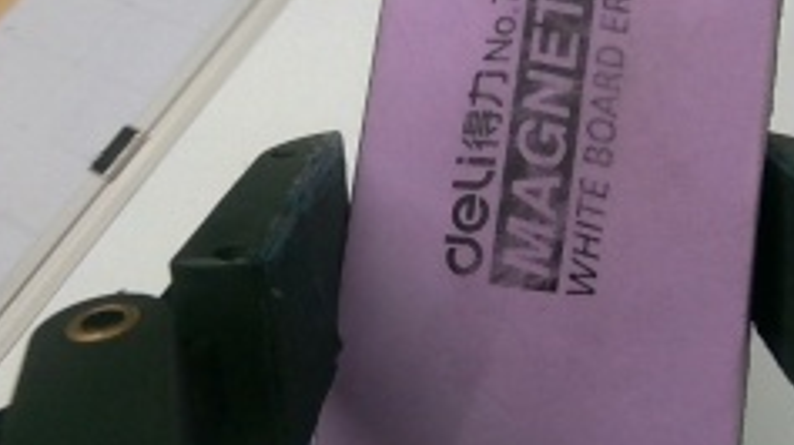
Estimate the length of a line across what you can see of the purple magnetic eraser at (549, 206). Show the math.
True span ≈ 5.1 cm
Edges: (357, 188), (750, 225)
Apparent span = √((750 - 357)² + (225 - 188)²) = 395 px
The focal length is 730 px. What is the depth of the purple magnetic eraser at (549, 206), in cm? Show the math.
Distance = focal length · true span / apparent span = 730 · 5.1 / 395 = 9.4 cm
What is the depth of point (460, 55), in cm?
9.9
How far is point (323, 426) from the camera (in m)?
0.095
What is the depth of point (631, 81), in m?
0.093
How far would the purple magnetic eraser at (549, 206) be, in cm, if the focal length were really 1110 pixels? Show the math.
Distance = focal length · true span / apparent span = 1110 · 5.1 / 395 = 14.3 cm
